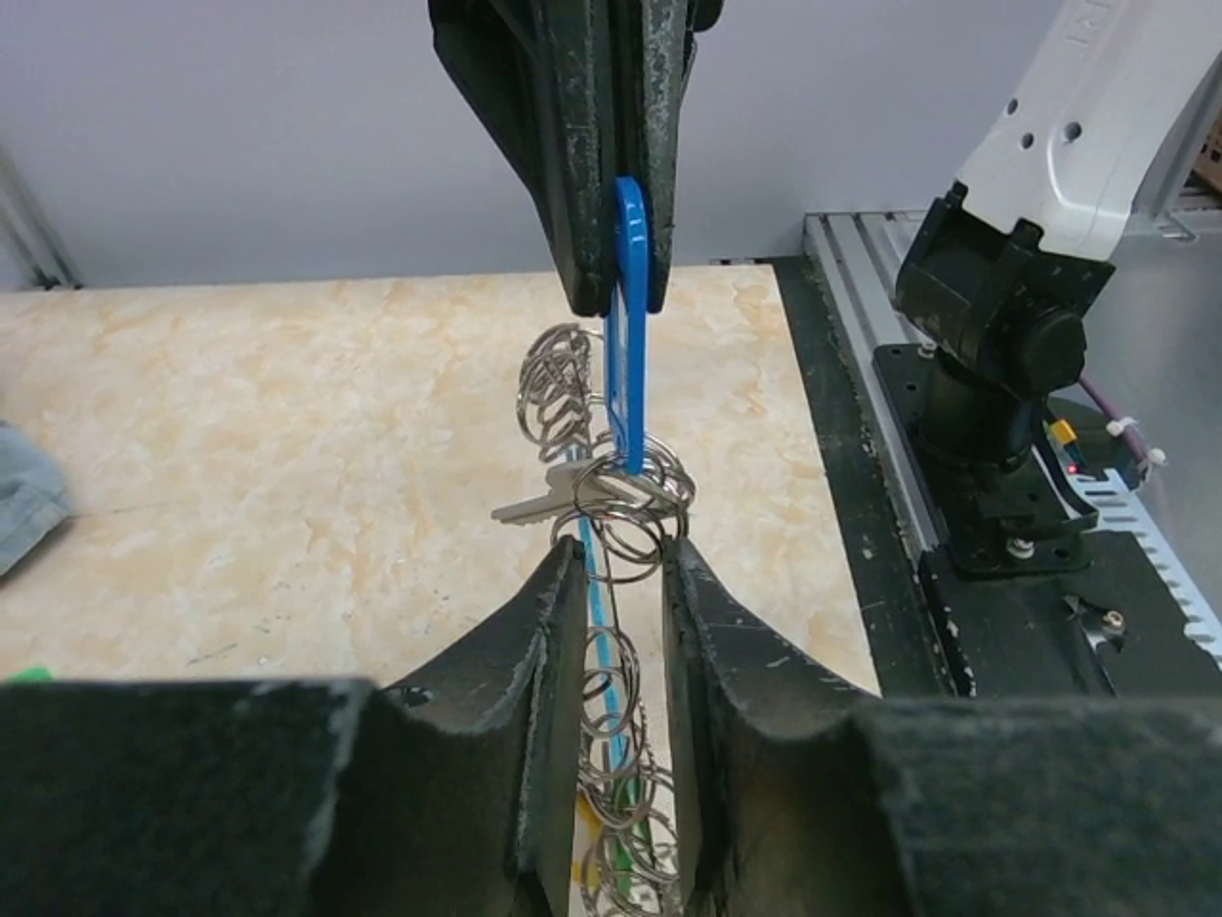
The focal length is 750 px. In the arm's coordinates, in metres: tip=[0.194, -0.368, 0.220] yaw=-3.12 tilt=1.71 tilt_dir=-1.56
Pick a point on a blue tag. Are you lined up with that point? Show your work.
Blue tag: pixel (631, 304)
Spot straight below the gripper: (625, 555)
Offset right in the picture ≈ 0.007 m
Offset up in the picture ≈ -0.005 m, ignoring height (the point only appears above the landing spot because of the viewpoint)
Picture right, in the arm's axes = (cos(yaw), sin(yaw)) = (cos(-3.12), sin(-3.12)) = (-1.000, -0.022)
Picture up, in the arm's axes = (-sin(yaw), cos(yaw)) = (0.022, -1.000)
Move = offset right · picture right + offset up · picture up = 0.007 · (-1.000, -0.022) + (-0.005) · (0.022, -1.000) = (-0.007, 0.005) m
New position = tip + move = (0.194, -0.368) + (-0.007, 0.005) = (0.187, -0.363) m
Length of the move = √((-0.007)² + 0.005²) = 0.009 m
Lined up (within 0.02 m)? 0.009 < 0.02, so yes
